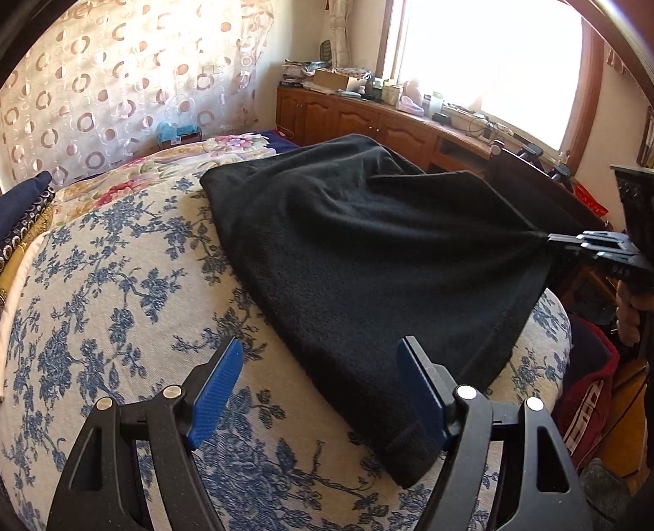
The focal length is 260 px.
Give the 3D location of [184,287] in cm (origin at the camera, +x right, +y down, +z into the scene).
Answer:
(-10.5, 1.5, 16.9)

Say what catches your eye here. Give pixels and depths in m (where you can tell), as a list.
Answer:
- bed (109, 313): 0.138 m
- thin curtain (117, 88)
- blanket (130, 171): 0.840 m
- long wooden cabinet (367, 121): 1.290 m

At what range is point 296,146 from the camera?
1.15 metres

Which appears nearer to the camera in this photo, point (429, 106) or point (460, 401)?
point (460, 401)

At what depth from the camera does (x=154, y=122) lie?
1296 millimetres

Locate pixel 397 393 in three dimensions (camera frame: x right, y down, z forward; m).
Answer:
(0.038, 0.068, 0.122)

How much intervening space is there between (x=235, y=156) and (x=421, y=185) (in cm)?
97.3

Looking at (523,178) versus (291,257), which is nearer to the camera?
(291,257)

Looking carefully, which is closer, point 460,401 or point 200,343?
point 460,401

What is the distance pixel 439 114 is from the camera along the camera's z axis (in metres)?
1.20

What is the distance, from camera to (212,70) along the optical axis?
1305 mm

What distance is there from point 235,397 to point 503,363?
17.0 centimetres

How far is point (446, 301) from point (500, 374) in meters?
0.07

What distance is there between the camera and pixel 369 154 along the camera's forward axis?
0.30 meters

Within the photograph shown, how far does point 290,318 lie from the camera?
0.510ft

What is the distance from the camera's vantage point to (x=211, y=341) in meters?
0.14

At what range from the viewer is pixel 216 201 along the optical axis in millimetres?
237

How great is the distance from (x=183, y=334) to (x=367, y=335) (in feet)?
0.38
